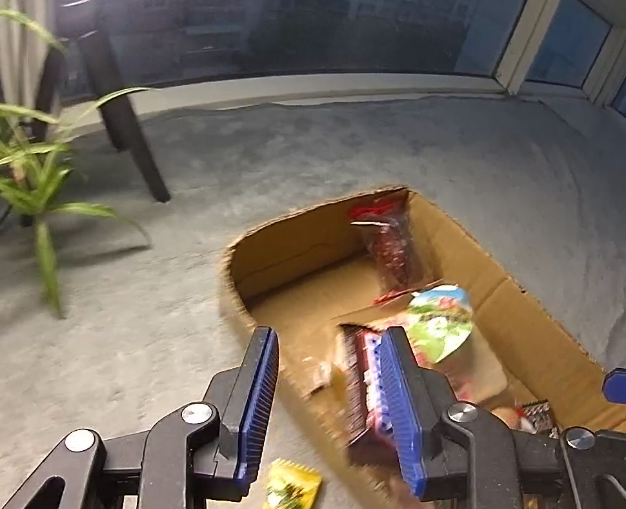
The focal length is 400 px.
From where the camera sits, does the spot at pixel column 604, row 110 lie nearer than the spot at pixel column 460, row 169? Answer in JSON. Answer: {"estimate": false}
Going by depth from the camera, is the spot at pixel column 324, row 186 the nearer one relative to the spot at pixel column 578, row 444? Answer in JSON. Answer: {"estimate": false}
Estimate the distance from the camera to the spot at pixel column 581, row 139. Use cm. Answer in JSON. Answer: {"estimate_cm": 68.4}
